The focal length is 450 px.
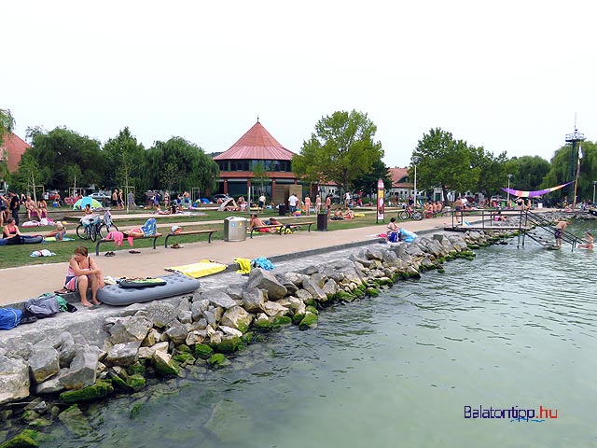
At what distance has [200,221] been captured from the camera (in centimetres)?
2455

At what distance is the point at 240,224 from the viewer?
52.8ft

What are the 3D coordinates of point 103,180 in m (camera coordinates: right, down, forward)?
(-21.72, -4.82, 50.31)

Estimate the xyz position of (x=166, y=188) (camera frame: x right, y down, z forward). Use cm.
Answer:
(-1336, -363, 4581)

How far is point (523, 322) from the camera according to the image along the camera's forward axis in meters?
10.0

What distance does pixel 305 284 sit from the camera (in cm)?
1082

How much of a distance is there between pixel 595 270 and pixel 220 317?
1488cm

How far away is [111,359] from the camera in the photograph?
6.62 m

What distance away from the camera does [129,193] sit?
36.6 m

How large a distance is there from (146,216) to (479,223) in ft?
72.4

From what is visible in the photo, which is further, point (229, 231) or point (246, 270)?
point (229, 231)

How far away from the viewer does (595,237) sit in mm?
28547

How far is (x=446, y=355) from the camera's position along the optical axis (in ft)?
26.6

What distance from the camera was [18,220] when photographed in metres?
20.6

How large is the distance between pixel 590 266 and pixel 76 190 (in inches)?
1779

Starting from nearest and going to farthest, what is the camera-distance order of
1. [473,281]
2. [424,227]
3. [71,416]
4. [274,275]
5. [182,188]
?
[71,416] → [274,275] → [473,281] → [424,227] → [182,188]

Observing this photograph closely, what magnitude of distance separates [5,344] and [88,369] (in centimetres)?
116

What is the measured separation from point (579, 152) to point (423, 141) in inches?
672

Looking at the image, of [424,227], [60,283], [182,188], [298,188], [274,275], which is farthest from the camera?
[182,188]

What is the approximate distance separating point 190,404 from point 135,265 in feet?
18.2

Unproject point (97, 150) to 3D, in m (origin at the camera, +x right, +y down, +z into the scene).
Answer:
(-21.44, -7.81, 48.28)

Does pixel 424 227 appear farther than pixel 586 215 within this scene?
No

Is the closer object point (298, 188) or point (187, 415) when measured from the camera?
point (187, 415)
